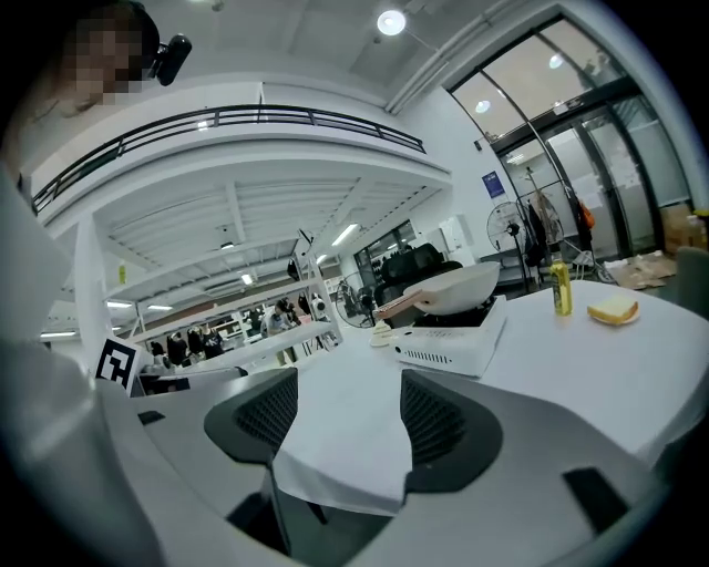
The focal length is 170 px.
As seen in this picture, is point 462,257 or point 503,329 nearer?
point 503,329

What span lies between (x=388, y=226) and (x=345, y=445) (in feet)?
16.229

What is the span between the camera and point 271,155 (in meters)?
1.249

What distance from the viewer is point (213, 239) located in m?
2.408

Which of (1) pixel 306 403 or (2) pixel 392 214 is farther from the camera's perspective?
(2) pixel 392 214

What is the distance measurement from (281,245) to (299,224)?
2.092 meters

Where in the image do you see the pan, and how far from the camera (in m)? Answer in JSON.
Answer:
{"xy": [454, 289], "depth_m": 0.340}

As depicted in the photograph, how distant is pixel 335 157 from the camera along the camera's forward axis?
5.139 ft

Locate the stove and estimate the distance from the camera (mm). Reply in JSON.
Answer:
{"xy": [449, 344], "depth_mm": 334}

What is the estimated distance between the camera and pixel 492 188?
88.30 inches

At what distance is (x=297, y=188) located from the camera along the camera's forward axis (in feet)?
7.108

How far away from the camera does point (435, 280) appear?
0.592 metres

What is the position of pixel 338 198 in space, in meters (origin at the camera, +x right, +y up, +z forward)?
(-0.229, 1.674, 2.855)

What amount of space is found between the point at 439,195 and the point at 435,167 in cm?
68.5

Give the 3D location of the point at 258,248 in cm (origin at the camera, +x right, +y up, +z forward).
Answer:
(-78.1, 34.9, 129.7)

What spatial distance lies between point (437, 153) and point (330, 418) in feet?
14.783

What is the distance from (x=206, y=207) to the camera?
165.7cm

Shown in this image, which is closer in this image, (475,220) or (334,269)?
(475,220)

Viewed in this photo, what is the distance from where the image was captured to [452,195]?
2.919 m
